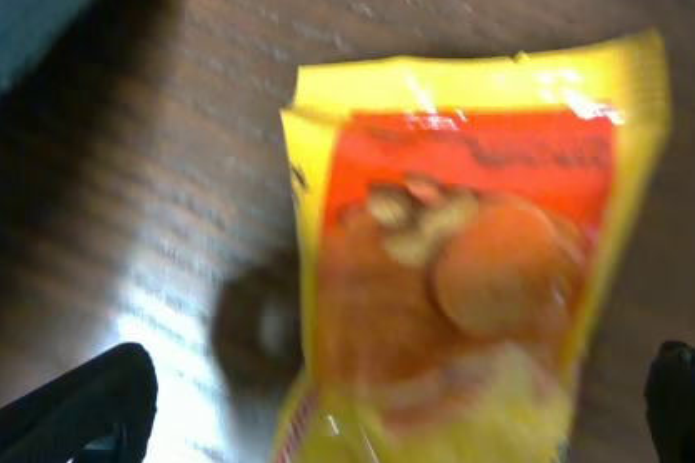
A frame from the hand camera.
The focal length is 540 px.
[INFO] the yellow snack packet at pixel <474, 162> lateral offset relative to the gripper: 1.3 cm right.
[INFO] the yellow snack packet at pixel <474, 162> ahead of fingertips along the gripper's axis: 0.9 cm.
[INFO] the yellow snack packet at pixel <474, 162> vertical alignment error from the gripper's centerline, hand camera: 3.9 cm up.
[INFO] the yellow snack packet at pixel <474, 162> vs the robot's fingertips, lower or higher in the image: Higher.
